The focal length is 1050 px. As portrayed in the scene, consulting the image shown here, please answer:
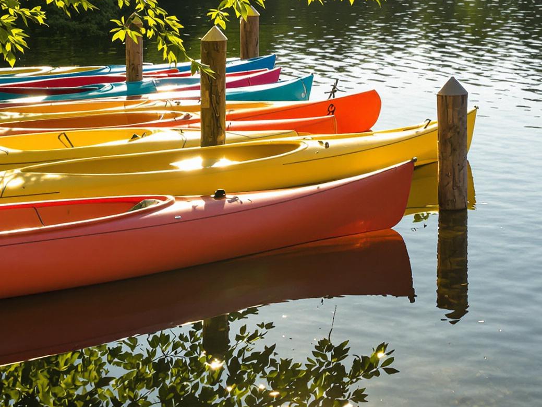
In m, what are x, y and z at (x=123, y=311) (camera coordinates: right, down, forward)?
(-1.29, 0.94, 9.18)

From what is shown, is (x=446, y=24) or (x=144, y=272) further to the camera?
(x=446, y=24)

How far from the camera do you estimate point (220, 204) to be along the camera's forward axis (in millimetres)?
9941

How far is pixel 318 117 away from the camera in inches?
559

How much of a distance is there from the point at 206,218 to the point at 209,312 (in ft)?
3.17

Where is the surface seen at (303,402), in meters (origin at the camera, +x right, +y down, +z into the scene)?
(0.23, 1.42, 7.60)

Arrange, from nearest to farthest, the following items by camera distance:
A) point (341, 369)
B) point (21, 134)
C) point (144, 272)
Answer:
1. point (341, 369)
2. point (144, 272)
3. point (21, 134)

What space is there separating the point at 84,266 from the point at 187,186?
184cm

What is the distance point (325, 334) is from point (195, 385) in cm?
147

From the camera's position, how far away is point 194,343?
862cm

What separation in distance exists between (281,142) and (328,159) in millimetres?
564

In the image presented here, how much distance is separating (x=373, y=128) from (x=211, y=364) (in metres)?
8.98

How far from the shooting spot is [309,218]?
1055cm

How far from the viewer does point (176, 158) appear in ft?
37.3

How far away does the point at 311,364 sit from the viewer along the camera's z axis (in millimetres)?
8263

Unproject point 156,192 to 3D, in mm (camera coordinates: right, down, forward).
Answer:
(-1167, -114, 10656)

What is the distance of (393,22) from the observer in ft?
107

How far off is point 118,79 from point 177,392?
10427 mm

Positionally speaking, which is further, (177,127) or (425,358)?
(177,127)

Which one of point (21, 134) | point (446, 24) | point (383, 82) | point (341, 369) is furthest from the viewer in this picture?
point (446, 24)

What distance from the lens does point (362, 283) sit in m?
10.1

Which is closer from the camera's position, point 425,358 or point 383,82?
point 425,358

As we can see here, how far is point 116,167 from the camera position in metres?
11.1
